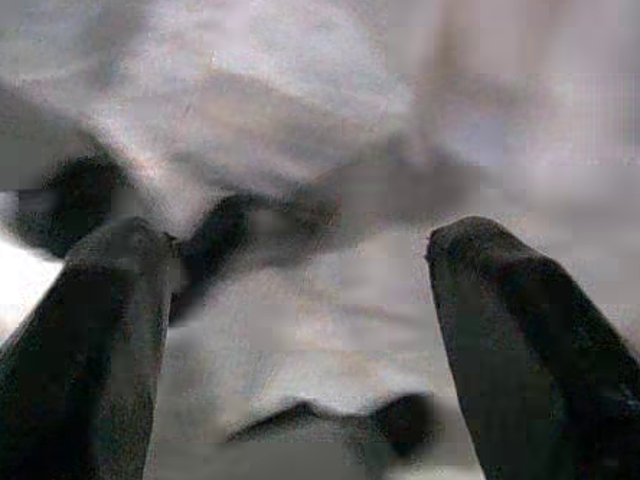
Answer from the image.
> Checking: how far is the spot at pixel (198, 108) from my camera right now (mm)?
Roughly 829 mm
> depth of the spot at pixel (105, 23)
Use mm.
Roughly 913 mm
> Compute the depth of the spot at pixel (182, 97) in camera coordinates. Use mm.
Roughly 842 mm
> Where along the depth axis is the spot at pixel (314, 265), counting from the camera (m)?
Roughly 0.73 m
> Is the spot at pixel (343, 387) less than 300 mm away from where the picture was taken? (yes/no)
No
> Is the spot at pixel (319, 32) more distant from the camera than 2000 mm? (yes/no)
No
